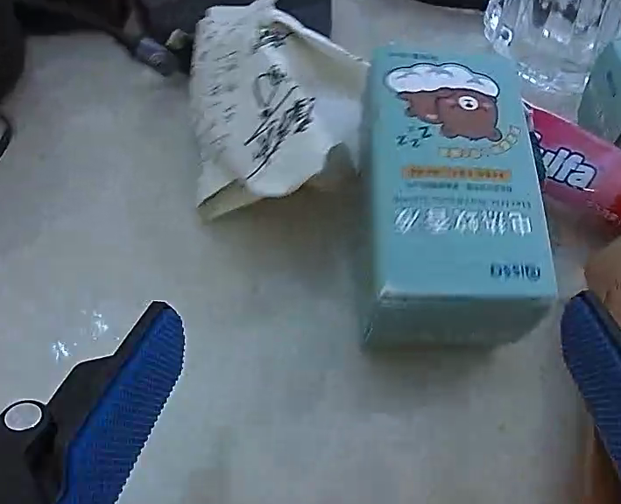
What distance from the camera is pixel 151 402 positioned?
10.0 cm

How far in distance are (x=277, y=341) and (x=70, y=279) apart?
0.076 m

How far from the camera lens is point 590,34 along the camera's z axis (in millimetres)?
207

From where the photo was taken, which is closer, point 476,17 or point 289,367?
point 289,367

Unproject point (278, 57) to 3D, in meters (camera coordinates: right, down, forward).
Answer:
(-0.012, -0.067, 0.178)

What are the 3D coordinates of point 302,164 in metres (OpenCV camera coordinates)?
(-0.002, -0.025, 0.155)

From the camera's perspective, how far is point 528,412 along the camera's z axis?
0.154 meters

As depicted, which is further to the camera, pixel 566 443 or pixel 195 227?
pixel 195 227

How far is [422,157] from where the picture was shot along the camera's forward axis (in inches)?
5.53

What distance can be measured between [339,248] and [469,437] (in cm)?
7.8

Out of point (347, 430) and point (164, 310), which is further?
point (347, 430)

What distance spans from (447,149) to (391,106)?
20 mm

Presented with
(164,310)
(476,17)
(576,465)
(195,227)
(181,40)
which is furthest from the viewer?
(476,17)

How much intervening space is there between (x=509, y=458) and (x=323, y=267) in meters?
0.087

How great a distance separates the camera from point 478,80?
152 millimetres

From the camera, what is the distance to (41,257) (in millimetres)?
181

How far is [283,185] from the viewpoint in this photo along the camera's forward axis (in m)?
0.157

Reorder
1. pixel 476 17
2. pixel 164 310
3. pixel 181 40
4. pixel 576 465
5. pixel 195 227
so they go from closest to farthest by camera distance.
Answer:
pixel 164 310 < pixel 576 465 < pixel 195 227 < pixel 181 40 < pixel 476 17

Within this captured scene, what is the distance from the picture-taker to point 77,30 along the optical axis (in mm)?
255

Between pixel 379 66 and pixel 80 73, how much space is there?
16.1 cm

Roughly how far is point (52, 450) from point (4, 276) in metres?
0.126

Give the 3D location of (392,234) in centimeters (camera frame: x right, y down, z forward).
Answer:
(2.0, -0.4, 13.1)

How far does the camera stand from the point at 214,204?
0.623 ft
